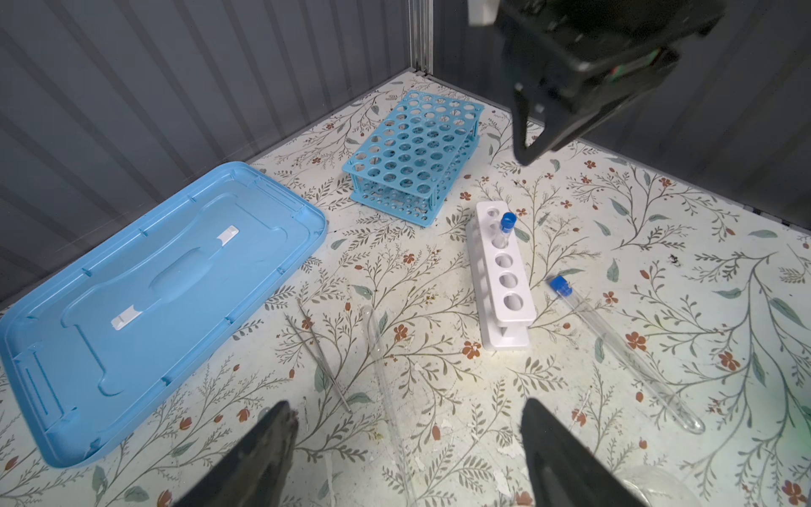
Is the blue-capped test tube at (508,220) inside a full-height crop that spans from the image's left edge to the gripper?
no

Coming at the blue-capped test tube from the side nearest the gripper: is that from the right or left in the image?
left

